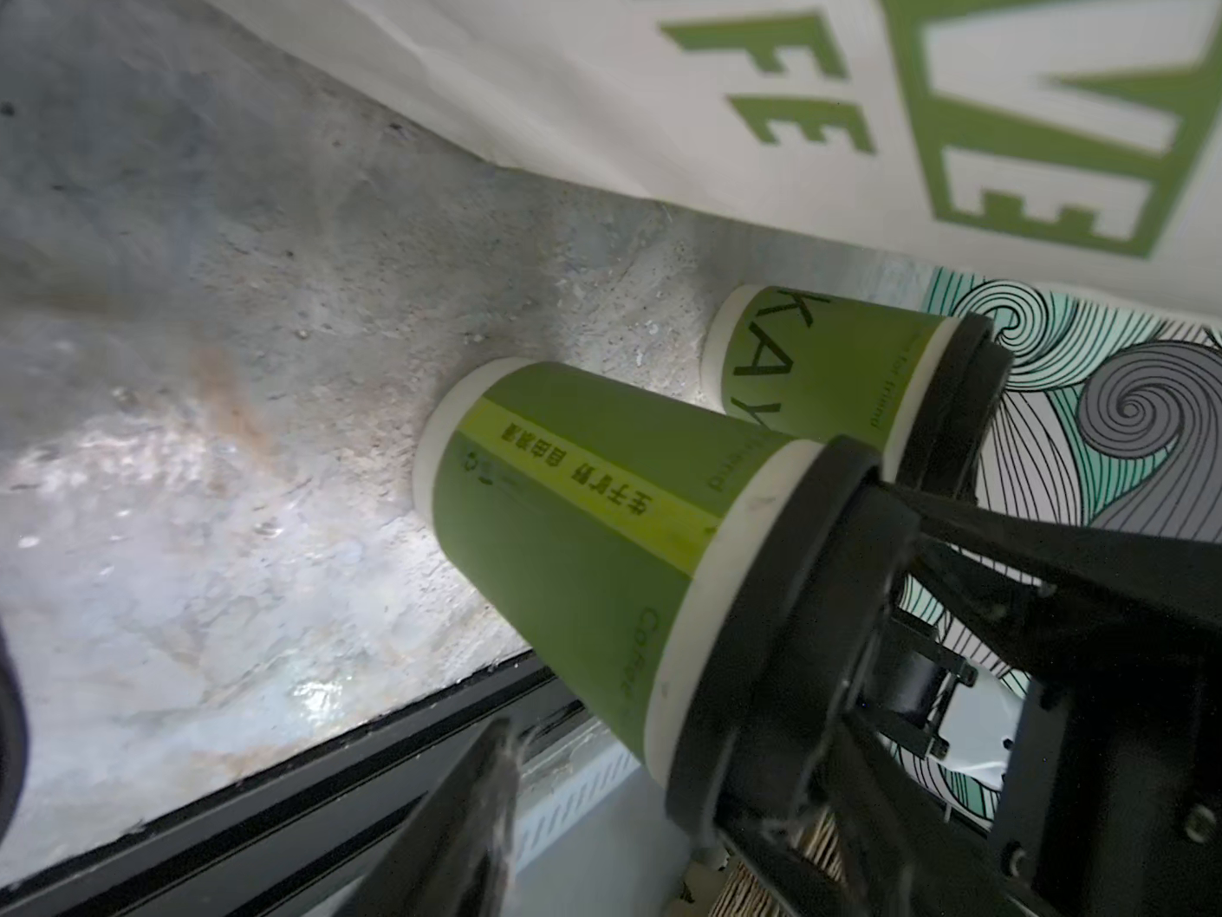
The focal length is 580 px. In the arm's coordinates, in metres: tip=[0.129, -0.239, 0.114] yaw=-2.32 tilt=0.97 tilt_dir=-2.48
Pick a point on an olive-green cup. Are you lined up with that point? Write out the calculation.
Olive-green cup: pixel (577, 527)
Where the gripper would land, going straight down: (329, 478)
Error right in the image: about 0.021 m
Error up in the image: about 0.003 m
Image right, in the arm's axes = (cos(yaw), sin(yaw)) = (cos(-2.32), sin(-2.32)) = (-0.681, -0.732)
Image up, in the arm's axes = (-sin(yaw), cos(yaw)) = (0.732, -0.681)
Move = error right * image right + error up * image up = 0.021 * (-0.681, -0.732) + 0.003 * (0.732, -0.681) = (-0.012, -0.017) m
Goal = tip + move = (0.129, -0.239) + (-0.012, -0.017) = (0.117, -0.256) m
Length of the move = sqrt((-0.012)^2 + (-0.017)^2) = 0.021 m
Lined up (within 0.02 m)? 0.021 >= 0.02, so no
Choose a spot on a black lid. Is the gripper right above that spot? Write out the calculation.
Black lid: pixel (766, 624)
Where the gripper would land, going straight down: (329, 478)
Error right in the image: about 0.022 m
Error up in the image: about 0.006 m (as if seen from straight overhead; perspective puts the point's pixel below the landing spot)
Image right, in the arm's axes = (cos(yaw), sin(yaw)) = (cos(-2.32), sin(-2.32)) = (-0.681, -0.732)
Image up, in the arm's axes = (-sin(yaw), cos(yaw)) = (0.732, -0.681)
Move = error right * image right + error up * image up = 0.022 * (-0.681, -0.732) + 0.006 * (0.732, -0.681) = (-0.011, -0.020) m
Goal = tip + move = (0.129, -0.239) + (-0.011, -0.020) = (0.118, -0.259) m
Length of the move = sqrt((-0.011)^2 + (-0.020)^2) = 0.023 m
Lined up (within 0.02 m)? 0.023 >= 0.02, so no
